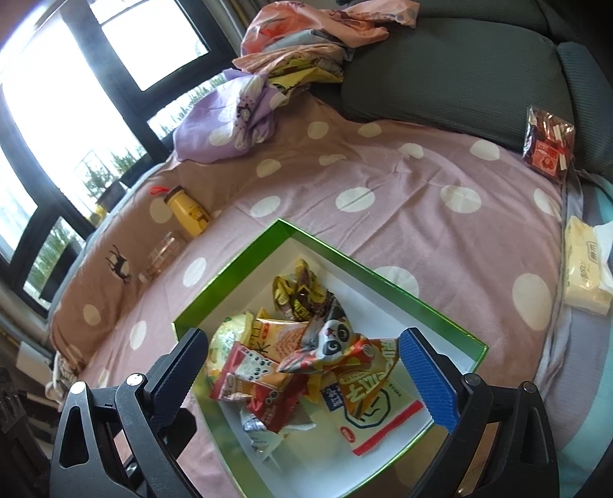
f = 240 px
Prompt: what is distance of point (208,331) to the camera
No need to be exact. Spell it out.
Response: thirty-one centimetres

Prompt: In this picture, how far from the camera is point (444,302)? No need to be exact. Spell it out.
Response: twenty-two centimetres

Prompt: Determine whether point (410,308) is positioned at a distance of less than 30 centimetres from the camera.
Response: yes

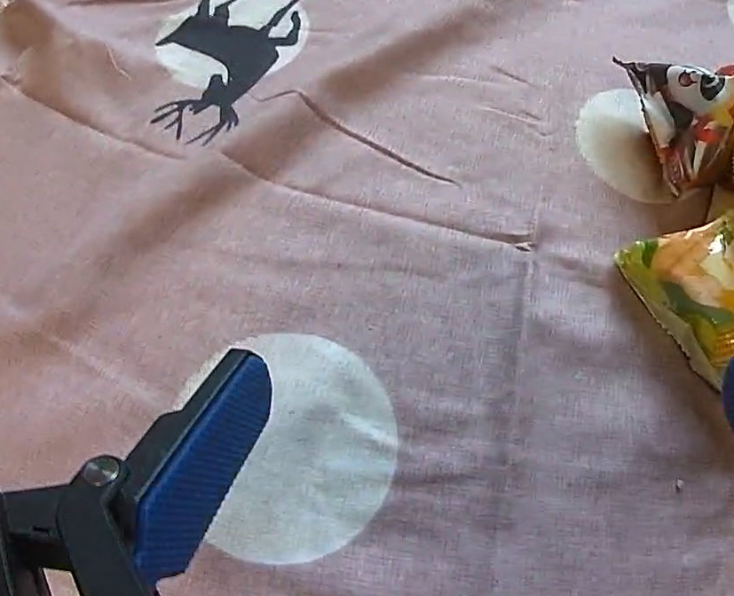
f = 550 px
Prompt: what is distance of point (209,559) to the camera
No need to be exact. Spell it out.
Response: fourteen centimetres

Prompt: In this picture, how far from the camera is point (167,406)? No need to be exact. Spell it out.
Response: sixteen centimetres

Prompt: Determine whether point (333,6) is positioned at a distance of less than 40 centimetres from the camera.
Response: yes

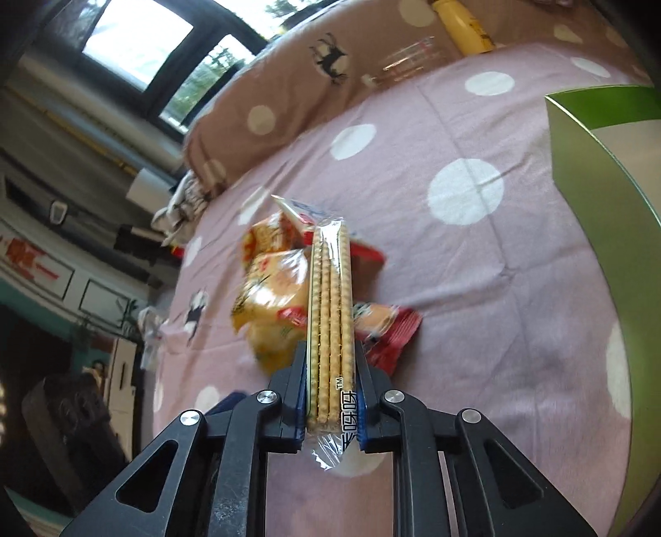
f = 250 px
Prompt: what is distance of point (292,495) to the camera
No need to be exact. Spell it out.
Response: fourteen centimetres

Prompt: In this picture, how far from the camera is point (206,364)? No need to be exact. Spell it out.
Response: twenty-nine centimetres

Prompt: Determine whether point (519,427) is positioned at a distance of less than 20 centimetres from the camera.
Response: yes

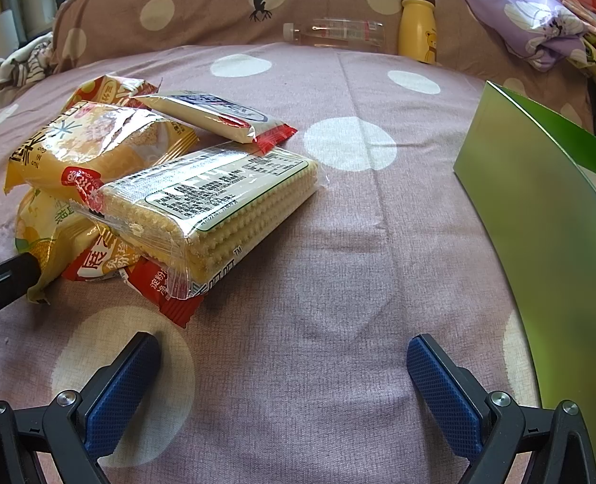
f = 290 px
Prompt: what is distance of point (419,168) to the camera
No need to be exact. Spell it out.
Response: eighteen centimetres

Prompt: In this picture, how far from the camera is point (405,462)? No need to be exact. Spell it out.
Response: eight centimetres

Prompt: Determine whether point (327,470) is positioned at a distance of less than 4 centimetres from the camera.
Response: no

